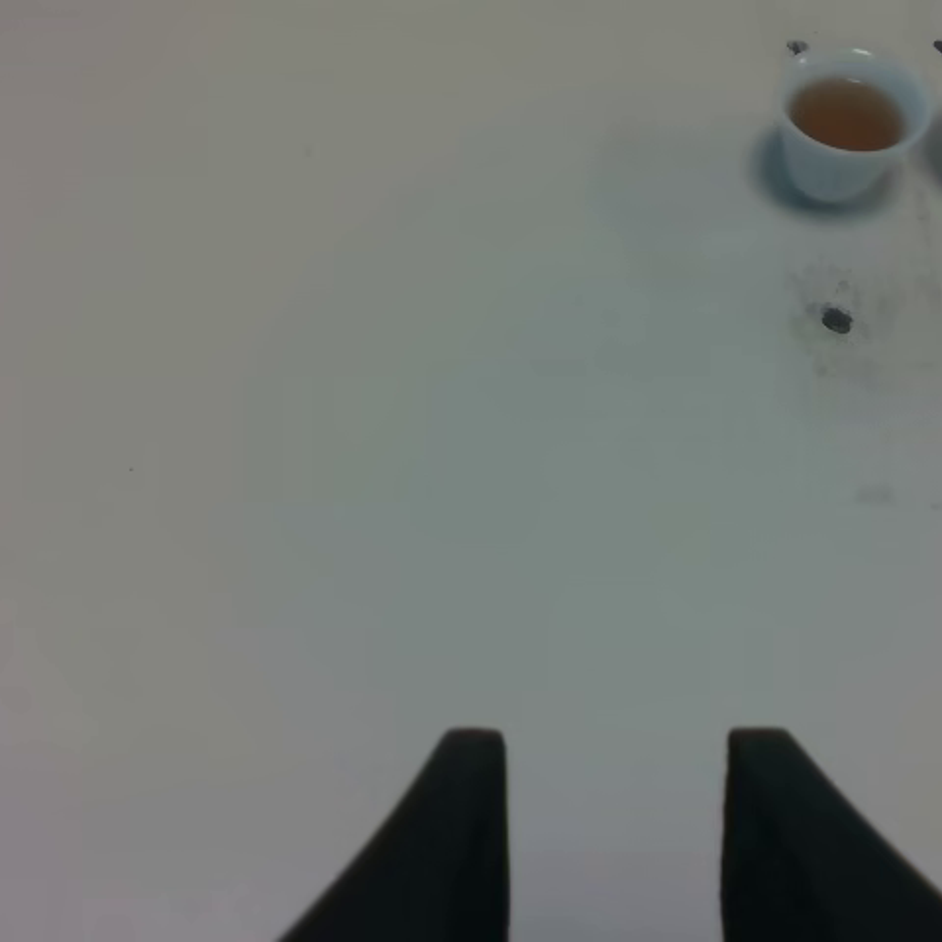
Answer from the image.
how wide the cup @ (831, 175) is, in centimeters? Around 5.4 centimeters across.
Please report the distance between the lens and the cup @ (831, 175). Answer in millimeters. 446 millimeters.
